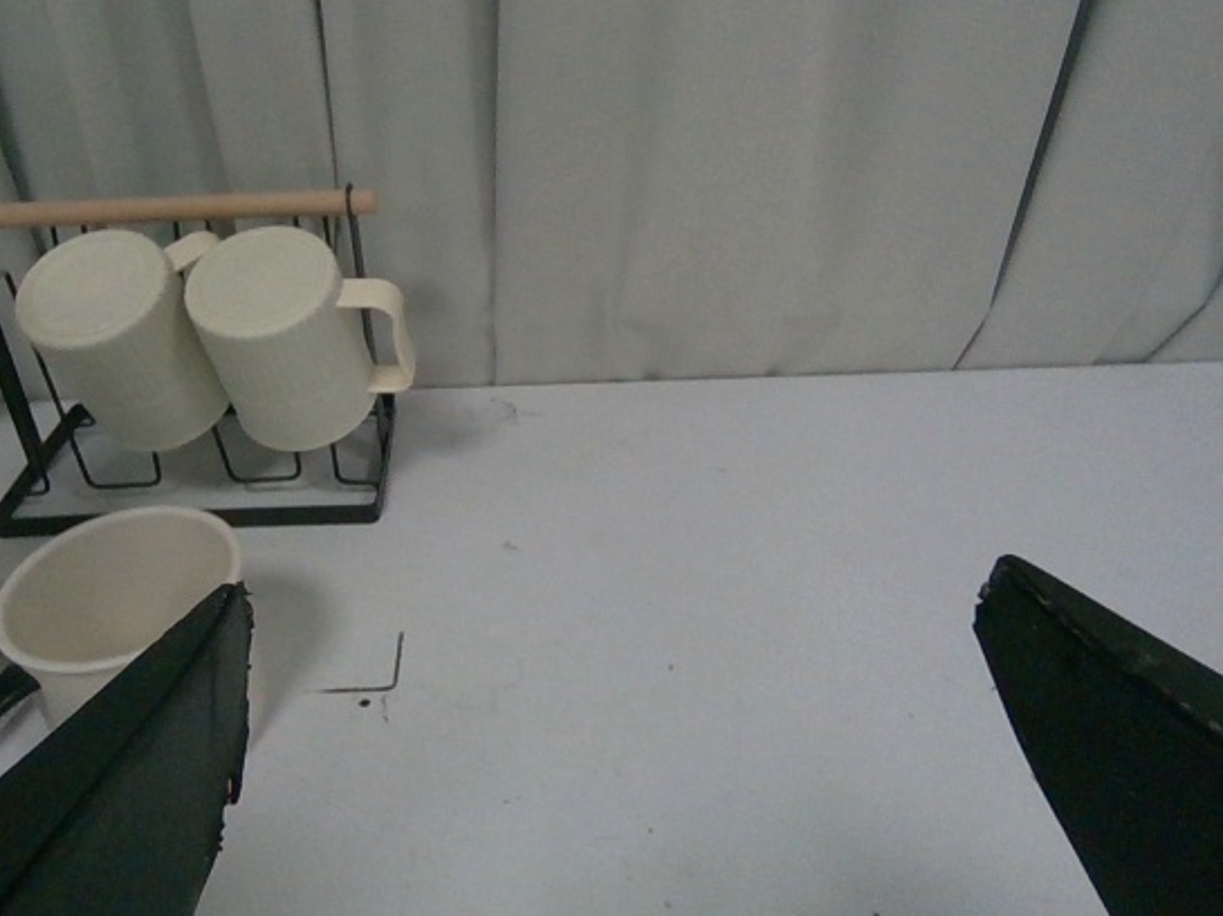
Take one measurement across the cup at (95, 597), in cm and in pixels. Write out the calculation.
Actual span ≈ 9.1 cm
Endpoints: (14, 663), (204, 512)
Span in the image = sqrt((204 - 14)^2 + (663 - 512)^2) = 243 px
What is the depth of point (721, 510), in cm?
52.8
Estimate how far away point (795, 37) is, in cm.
50.3
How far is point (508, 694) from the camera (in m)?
0.41
